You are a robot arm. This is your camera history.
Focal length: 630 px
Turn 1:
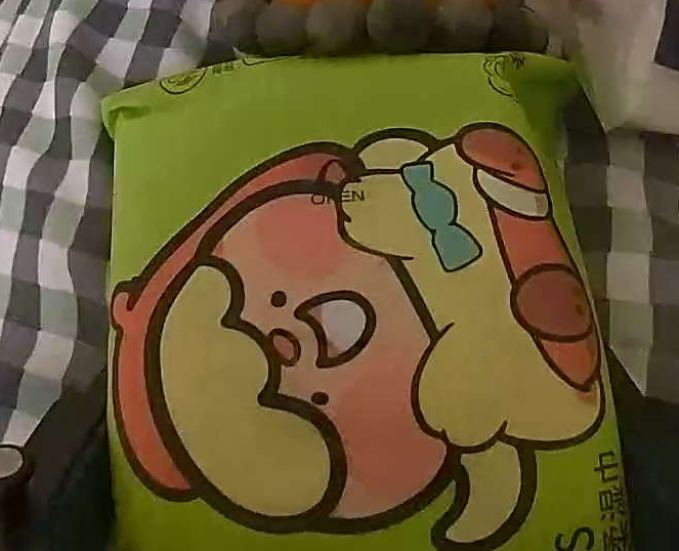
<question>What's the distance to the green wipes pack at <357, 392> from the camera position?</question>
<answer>About 8.5cm.</answer>
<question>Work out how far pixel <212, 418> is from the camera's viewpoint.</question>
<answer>Somewhere near 8.5cm.</answer>
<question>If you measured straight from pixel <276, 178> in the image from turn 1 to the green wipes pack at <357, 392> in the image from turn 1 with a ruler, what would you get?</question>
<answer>approx 3.5cm</answer>
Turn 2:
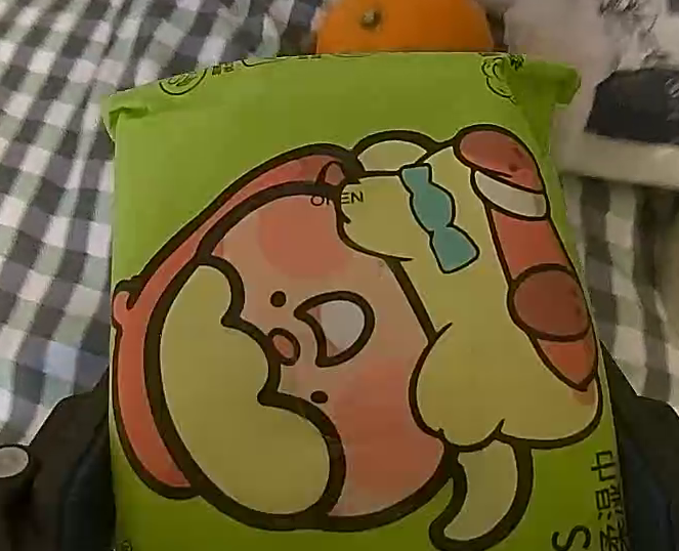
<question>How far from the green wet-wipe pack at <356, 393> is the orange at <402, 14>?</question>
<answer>Straight line: 12.3cm.</answer>
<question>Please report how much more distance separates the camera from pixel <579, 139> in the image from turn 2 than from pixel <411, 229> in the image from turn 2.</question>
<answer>Approximately 5.5cm.</answer>
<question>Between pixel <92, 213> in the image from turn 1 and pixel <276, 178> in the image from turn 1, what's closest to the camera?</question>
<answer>I'd say pixel <276, 178> in the image from turn 1.</answer>
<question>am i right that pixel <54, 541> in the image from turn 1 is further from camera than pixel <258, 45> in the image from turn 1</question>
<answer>No.</answer>
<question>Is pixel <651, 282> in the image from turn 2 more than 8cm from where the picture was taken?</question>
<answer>Yes.</answer>
